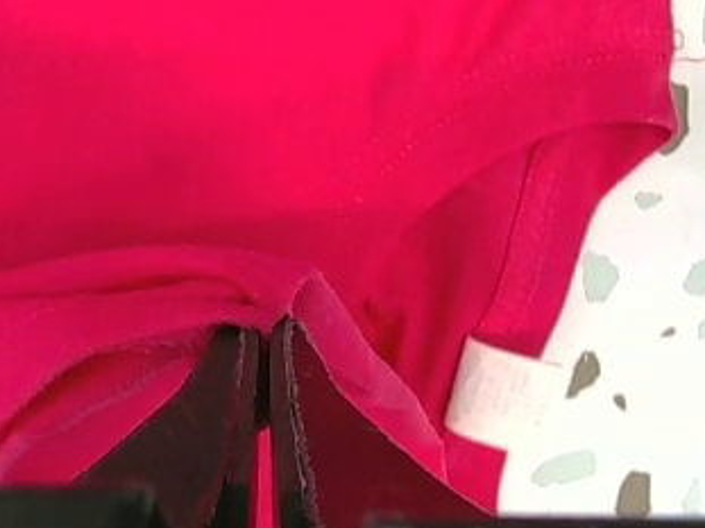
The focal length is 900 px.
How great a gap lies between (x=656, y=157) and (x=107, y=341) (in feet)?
0.539

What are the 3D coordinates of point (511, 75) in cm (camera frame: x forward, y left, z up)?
(23.7, -4.1, 5.0)

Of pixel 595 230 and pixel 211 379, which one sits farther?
pixel 595 230

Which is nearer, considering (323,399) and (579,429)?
(323,399)

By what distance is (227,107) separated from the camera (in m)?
0.227

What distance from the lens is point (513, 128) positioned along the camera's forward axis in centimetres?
23.8

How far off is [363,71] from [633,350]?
0.120m

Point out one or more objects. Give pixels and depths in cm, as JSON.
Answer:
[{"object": "white neck label", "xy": [499, 397], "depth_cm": 23.9}]

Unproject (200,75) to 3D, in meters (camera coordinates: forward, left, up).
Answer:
(0.224, 0.039, 0.048)

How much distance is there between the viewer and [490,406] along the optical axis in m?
0.239

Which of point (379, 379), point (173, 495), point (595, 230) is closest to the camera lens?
point (173, 495)

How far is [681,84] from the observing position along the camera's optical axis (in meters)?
0.263

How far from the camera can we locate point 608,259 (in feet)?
0.883

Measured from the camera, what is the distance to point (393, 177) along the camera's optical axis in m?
0.238

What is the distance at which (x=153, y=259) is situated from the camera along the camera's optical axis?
8.63 inches

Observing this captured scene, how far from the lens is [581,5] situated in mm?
238

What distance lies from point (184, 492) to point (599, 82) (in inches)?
7.53

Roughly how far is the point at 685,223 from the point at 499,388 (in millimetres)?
83
